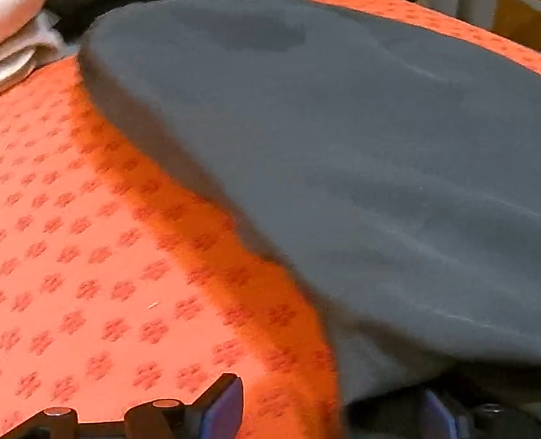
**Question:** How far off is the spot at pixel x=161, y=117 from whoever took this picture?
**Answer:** 23.8 cm

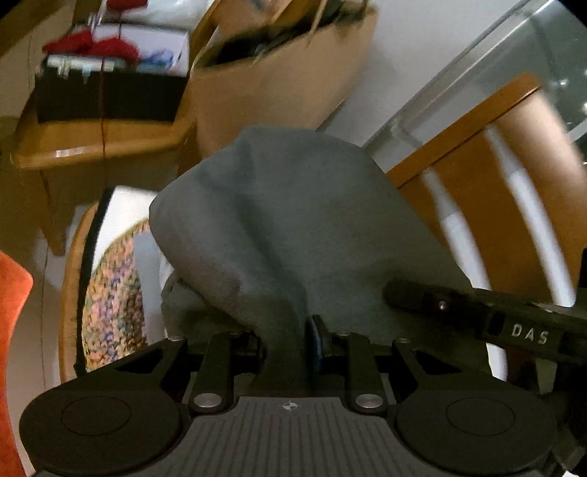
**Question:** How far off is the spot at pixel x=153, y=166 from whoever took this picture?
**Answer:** 50.3 cm

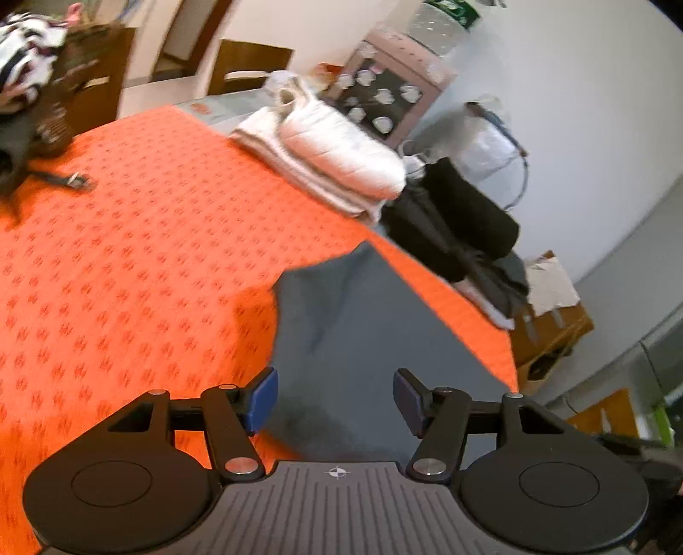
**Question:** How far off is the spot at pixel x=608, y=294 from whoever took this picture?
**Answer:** 99.6 cm

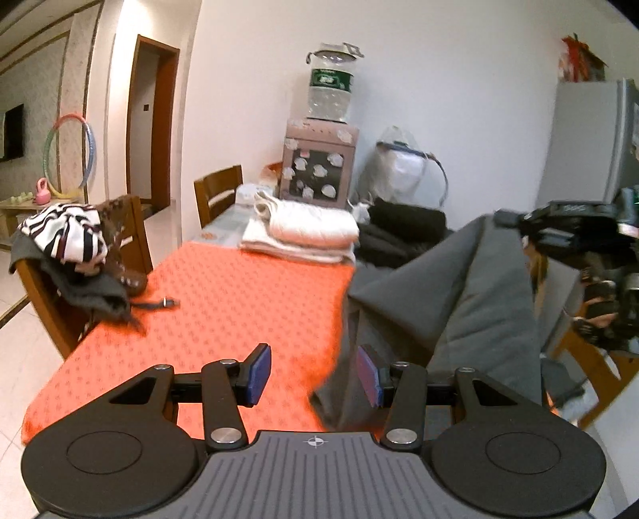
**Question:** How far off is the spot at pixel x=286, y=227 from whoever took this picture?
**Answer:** 68.7 cm

